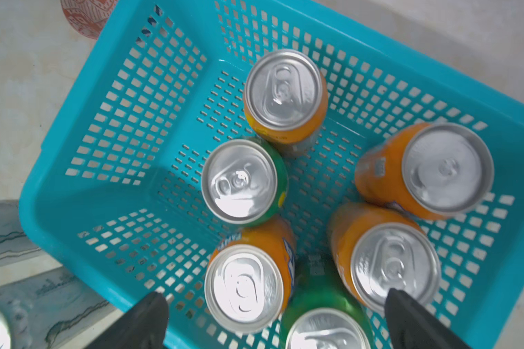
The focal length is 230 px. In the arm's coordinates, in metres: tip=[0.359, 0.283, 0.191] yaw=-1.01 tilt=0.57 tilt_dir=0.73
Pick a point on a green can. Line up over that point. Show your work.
Green can: pixel (243, 175)
Spot straight below the gripper: (291, 240)
Offset right in the picture: about -0.031 m
Offset up in the picture: about 0.048 m
Picture right, in the arm's axes = (cos(yaw), sin(yaw)) = (cos(-1.01), sin(-1.01)) = (0.532, -0.847)
Picture up, in the arm's axes = (-sin(yaw), cos(yaw)) = (0.847, 0.532)
Move = offset right * picture right + offset up * picture up = -0.031 * (0.532, -0.847) + 0.048 * (0.847, 0.532) = (0.024, 0.052) m
New position = tip + move = (0.359, 0.283) + (0.024, 0.052) = (0.383, 0.335) m
Length of the move = sqrt(0.024^2 + 0.052^2) = 0.057 m
Lined up before moving (within 0.02 m)? 0.057 >= 0.02, so no
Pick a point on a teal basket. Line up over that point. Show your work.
Teal basket: pixel (115, 211)
Spot straight below the gripper: (291, 240)
Offset right in the picture: about -0.181 m
Offset up in the picture: about 0.017 m
Picture right, in the arm's axes = (cos(yaw), sin(yaw)) = (cos(-1.01), sin(-1.01)) = (0.532, -0.847)
Picture up, in the arm's axes = (-sin(yaw), cos(yaw)) = (0.847, 0.532)
Move = offset right * picture right + offset up * picture up = -0.181 * (0.532, -0.847) + 0.017 * (0.847, 0.532) = (-0.082, 0.162) m
New position = tip + move = (0.359, 0.283) + (-0.082, 0.162) = (0.277, 0.445) m
Length of the move = sqrt((-0.082)^2 + 0.162^2) = 0.182 m
Lined up before moving (within 0.02 m)? 0.182 >= 0.02, so no
